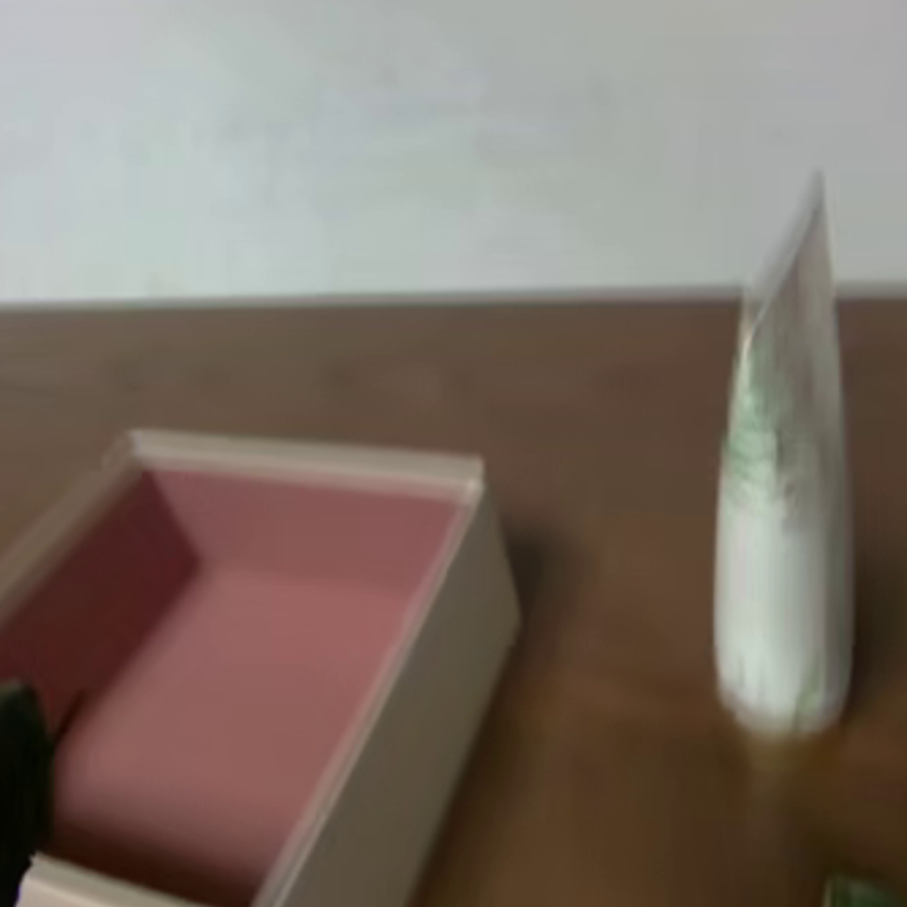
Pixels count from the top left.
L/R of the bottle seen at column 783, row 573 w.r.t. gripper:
Right
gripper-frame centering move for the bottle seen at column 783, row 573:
Right by 9.2 centimetres / down by 8.2 centimetres
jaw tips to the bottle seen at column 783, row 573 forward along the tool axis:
16.1 centimetres
